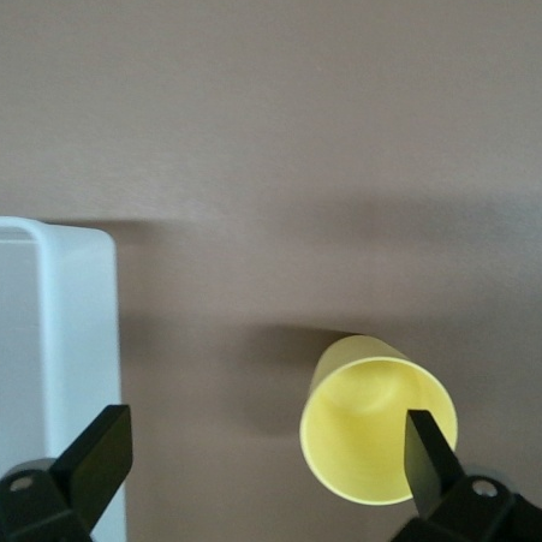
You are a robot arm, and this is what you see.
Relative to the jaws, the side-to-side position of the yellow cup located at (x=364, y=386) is 5.4 centimetres right.
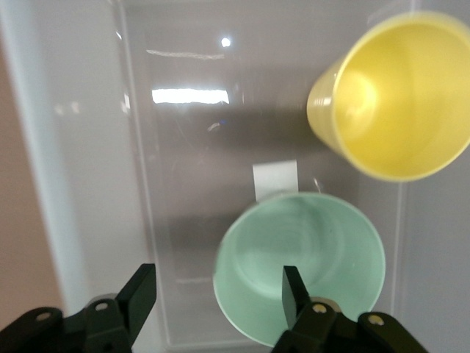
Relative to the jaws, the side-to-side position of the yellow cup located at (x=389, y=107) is 11.9 centimetres right.
